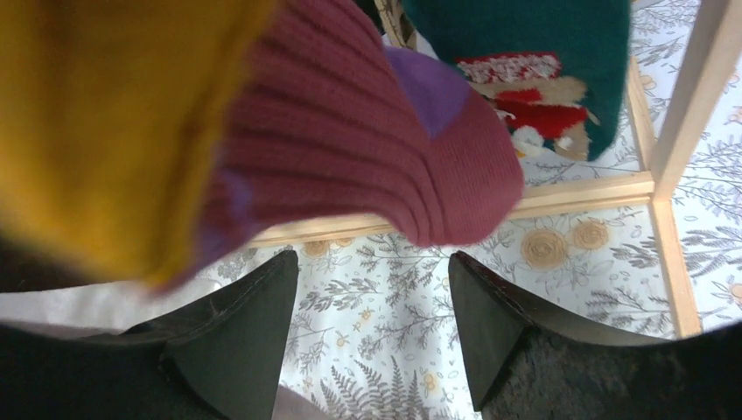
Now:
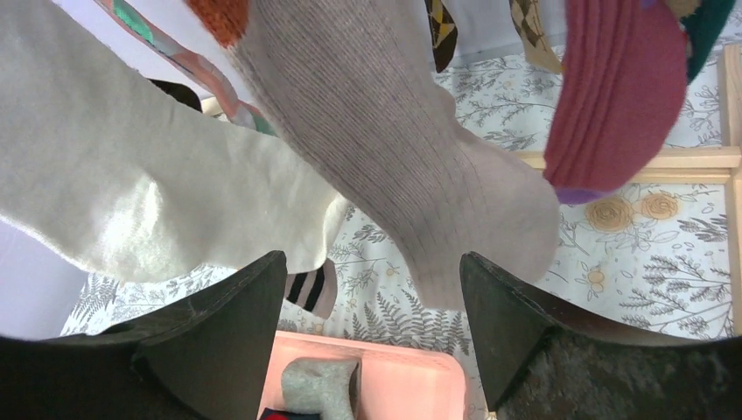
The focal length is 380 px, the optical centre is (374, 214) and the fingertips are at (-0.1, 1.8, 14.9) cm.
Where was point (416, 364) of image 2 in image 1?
out of view
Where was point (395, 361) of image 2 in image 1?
out of view
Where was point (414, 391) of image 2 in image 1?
out of view
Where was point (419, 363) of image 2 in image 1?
out of view
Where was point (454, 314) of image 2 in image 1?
[410, 381]
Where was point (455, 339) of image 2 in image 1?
[414, 408]
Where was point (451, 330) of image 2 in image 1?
[410, 399]
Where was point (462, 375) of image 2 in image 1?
out of view
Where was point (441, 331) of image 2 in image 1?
[400, 401]
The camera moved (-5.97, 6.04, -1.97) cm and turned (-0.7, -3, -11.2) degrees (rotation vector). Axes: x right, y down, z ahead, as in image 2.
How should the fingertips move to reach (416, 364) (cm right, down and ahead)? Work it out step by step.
In image 1: out of view, so can't triangulate
Depth ≈ 36.9 cm
Right of the camera = (x − centre x) × depth ÷ focal length = (416 − 374) × 36.9 ÷ 380 = 4.1 cm
Down from the camera = (y − centre y) × depth ÷ focal length = (364 − 214) × 36.9 ÷ 380 = 14.6 cm
From the fingertips = (right, down, depth) − fingertips = (4.1, 14.6, 36.9) − (-0.1, 1.8, 14.9) = (4.2, 12.8, 22.0) cm
If I closed now, would that point be between the fingertips? no
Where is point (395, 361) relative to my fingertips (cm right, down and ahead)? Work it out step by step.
In image 1: out of view, so can't triangulate
Depth ≈ 38.0 cm
Right of the camera = (x − centre x) × depth ÷ focal length = (395 − 374) × 38.0 ÷ 380 = 2.1 cm
Down from the camera = (y − centre y) × depth ÷ focal length = (361 − 214) × 38.0 ÷ 380 = 14.7 cm
From the fingertips = (right, down, depth) − fingertips = (2.1, 14.7, 38.0) − (-0.1, 1.8, 14.9) = (2.2, 12.9, 23.1) cm
If I closed now, would that point be between the fingertips? no
